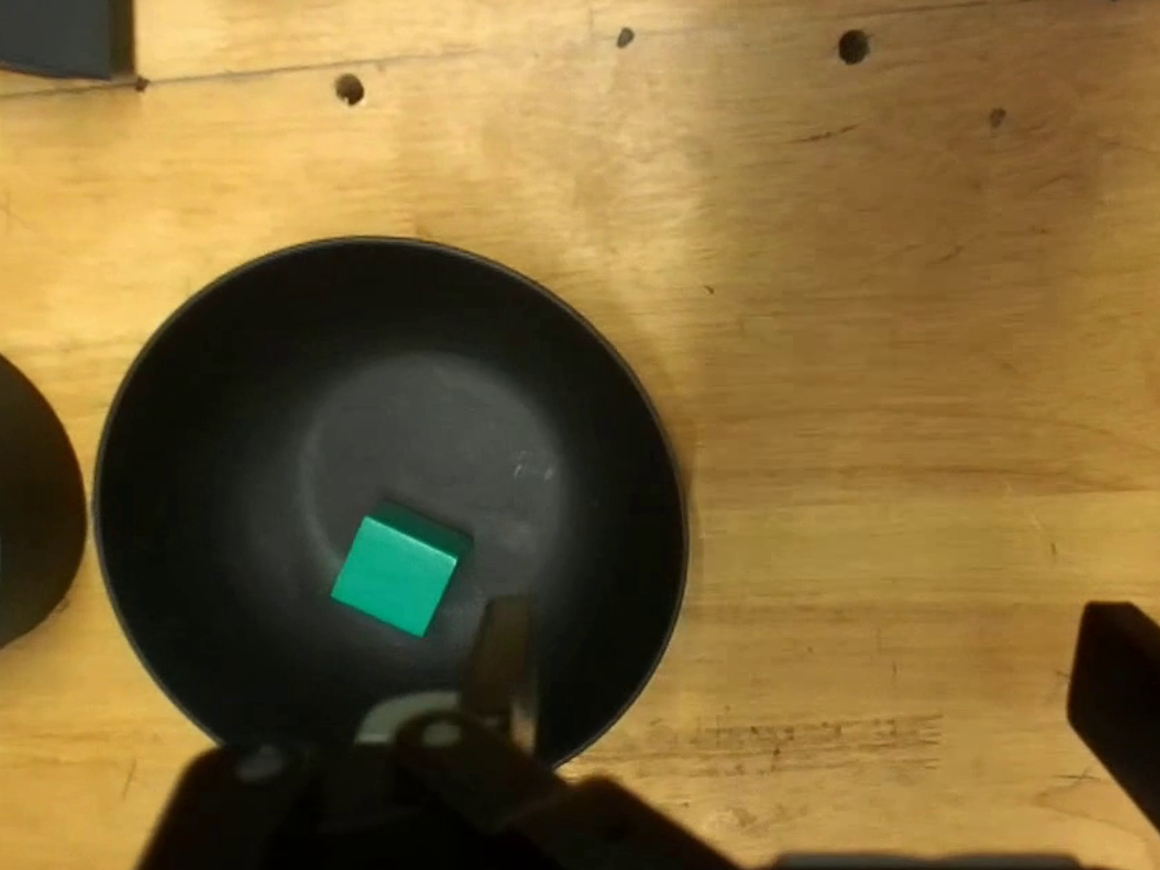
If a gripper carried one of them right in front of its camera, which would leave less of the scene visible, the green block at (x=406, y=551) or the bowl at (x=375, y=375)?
the bowl
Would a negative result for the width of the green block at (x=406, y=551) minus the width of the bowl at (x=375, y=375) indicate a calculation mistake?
no
